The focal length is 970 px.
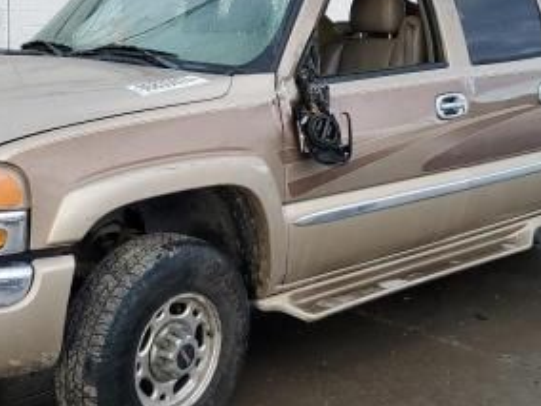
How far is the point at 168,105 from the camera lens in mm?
3351

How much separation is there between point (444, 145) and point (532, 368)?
3.53 feet

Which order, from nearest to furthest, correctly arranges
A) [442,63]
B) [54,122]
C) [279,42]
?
1. [54,122]
2. [279,42]
3. [442,63]

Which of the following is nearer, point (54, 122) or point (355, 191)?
point (54, 122)

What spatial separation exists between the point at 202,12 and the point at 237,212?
3.00 feet

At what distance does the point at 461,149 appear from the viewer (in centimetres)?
452

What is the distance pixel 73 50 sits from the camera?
420 centimetres

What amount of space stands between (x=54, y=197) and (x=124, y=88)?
0.61 metres

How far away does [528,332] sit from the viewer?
491 cm

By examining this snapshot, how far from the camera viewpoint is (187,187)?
10.9ft

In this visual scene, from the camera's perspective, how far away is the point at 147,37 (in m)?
4.05

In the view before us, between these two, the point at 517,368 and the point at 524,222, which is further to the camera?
the point at 524,222

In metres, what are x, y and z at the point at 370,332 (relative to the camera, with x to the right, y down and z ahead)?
(0.50, 0.65, 4.87)

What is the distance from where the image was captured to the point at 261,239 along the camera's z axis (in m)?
3.70

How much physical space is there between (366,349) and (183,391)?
133 cm

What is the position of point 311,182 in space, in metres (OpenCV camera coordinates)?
(0.16, -0.08, 3.82)

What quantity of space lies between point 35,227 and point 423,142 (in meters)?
1.97

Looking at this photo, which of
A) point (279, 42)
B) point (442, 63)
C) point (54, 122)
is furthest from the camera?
point (442, 63)

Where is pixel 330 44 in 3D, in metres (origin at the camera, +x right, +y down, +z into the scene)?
(0.29, -0.78, 4.76)

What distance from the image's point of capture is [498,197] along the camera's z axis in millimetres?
4816

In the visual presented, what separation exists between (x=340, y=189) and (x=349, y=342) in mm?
1078

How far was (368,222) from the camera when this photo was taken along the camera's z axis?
13.4ft

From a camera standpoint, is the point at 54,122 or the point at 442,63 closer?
the point at 54,122
